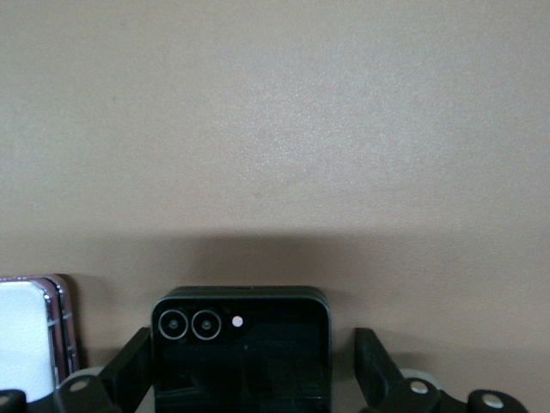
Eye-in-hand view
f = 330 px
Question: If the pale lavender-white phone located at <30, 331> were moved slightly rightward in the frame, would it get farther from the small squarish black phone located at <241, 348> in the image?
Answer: No.

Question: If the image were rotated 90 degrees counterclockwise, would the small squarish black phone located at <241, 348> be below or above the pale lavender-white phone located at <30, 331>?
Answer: Above.

